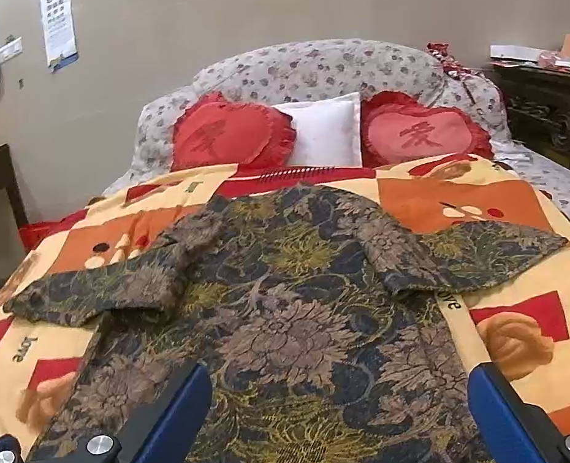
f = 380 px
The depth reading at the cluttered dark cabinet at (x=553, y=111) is 107.1cm.
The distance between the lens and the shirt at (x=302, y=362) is 35.8cm.
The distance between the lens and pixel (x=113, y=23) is 139.5cm.
